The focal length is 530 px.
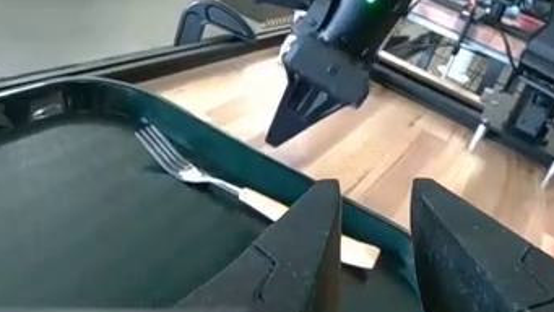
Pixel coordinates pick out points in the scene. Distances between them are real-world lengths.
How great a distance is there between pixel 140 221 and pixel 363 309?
15.5 centimetres

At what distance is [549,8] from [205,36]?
0.436 metres

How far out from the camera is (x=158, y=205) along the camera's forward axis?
0.376m

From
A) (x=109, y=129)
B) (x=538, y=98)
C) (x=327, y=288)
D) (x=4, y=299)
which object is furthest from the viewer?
(x=538, y=98)

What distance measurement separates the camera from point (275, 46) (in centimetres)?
74.9

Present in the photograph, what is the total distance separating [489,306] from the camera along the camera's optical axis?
65 millimetres

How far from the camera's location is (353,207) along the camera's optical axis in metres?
0.405

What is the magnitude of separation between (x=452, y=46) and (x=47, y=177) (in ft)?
5.117

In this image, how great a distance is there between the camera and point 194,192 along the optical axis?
401mm

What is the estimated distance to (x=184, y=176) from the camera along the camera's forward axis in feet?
1.352

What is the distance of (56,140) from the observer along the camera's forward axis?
1.324ft

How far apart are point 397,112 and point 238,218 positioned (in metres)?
0.356

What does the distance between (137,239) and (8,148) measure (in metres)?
0.119

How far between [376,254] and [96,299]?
194mm

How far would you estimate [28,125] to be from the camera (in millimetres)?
406

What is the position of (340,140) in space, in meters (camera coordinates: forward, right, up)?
(0.554, 0.068, 0.017)

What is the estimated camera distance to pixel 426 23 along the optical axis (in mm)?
1753

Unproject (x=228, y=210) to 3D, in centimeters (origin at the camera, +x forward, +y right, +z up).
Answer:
(39.3, -3.4, -3.9)

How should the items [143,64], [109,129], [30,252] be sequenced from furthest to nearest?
[143,64] → [109,129] → [30,252]

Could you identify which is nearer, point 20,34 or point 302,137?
point 302,137

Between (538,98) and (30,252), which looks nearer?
(30,252)

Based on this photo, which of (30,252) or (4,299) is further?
(30,252)

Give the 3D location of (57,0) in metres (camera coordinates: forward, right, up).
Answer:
(3.185, -1.284, 0.922)
